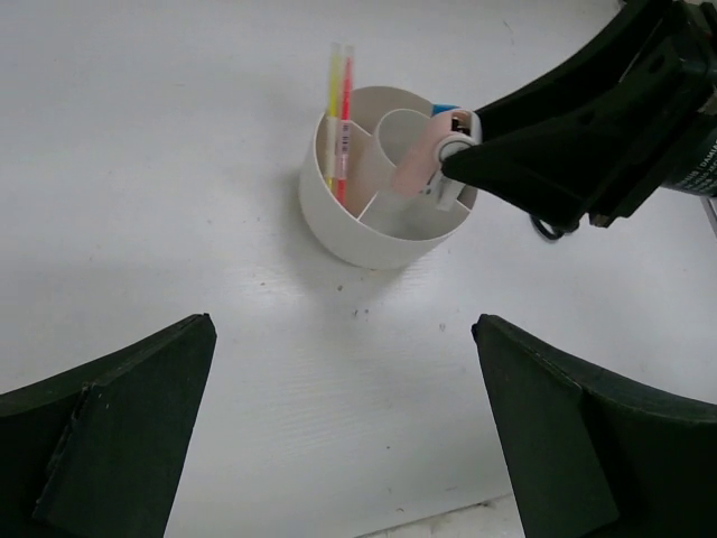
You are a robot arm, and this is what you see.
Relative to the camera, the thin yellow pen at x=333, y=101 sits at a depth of 14 inches.
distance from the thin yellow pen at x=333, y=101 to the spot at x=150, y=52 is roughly 8 inches
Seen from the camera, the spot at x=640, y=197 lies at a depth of 9 inches.
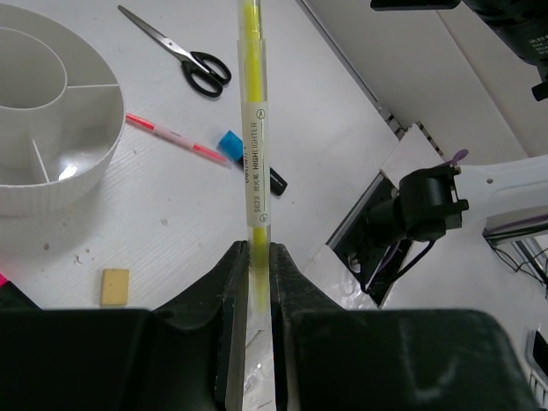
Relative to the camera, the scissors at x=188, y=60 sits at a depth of 18 inches.
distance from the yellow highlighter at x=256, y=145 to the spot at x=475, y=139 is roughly 28 inches
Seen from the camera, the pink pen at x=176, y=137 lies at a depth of 16 inches.
